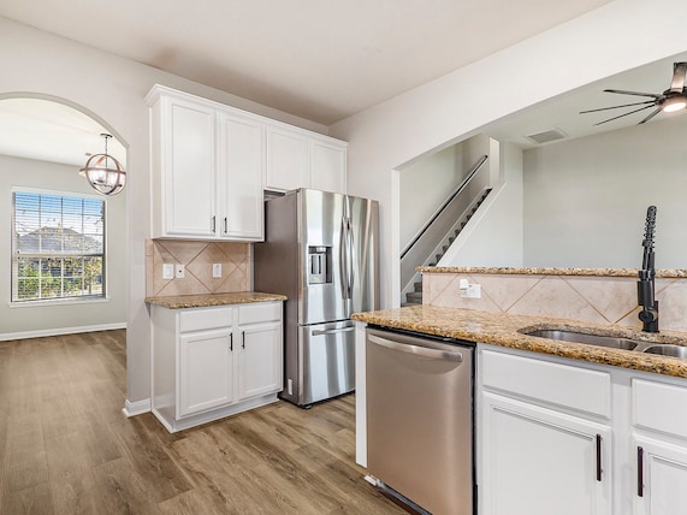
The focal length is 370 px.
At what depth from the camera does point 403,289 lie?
530cm

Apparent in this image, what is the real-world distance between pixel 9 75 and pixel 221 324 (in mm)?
2205

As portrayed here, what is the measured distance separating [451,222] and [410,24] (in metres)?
3.95

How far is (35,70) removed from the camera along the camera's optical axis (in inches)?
101

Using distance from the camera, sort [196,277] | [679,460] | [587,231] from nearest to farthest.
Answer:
[679,460], [196,277], [587,231]

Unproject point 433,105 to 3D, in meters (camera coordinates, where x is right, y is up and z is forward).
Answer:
(0.83, 1.39, 3.33)

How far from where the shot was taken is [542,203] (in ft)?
19.8

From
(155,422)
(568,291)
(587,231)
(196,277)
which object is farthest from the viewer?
(587,231)

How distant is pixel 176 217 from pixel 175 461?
1695 mm

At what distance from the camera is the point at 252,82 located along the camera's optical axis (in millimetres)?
3366

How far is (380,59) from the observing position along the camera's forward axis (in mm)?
3003

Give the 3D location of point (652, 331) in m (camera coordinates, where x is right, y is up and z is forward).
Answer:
(1.26, -0.30, 1.48)

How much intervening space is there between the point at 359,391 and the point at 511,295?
1.00 metres

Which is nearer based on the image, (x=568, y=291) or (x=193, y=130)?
(x=568, y=291)

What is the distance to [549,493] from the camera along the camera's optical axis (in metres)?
1.33

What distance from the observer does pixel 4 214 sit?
5.59 m

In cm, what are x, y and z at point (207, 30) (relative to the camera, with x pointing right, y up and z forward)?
(-96, 161, 260)

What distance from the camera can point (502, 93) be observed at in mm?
2835

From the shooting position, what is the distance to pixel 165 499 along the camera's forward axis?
6.21 ft

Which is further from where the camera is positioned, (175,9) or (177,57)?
(177,57)

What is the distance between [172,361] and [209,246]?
1130mm

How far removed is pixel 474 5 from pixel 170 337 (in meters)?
3.09

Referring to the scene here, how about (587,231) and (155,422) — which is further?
(587,231)
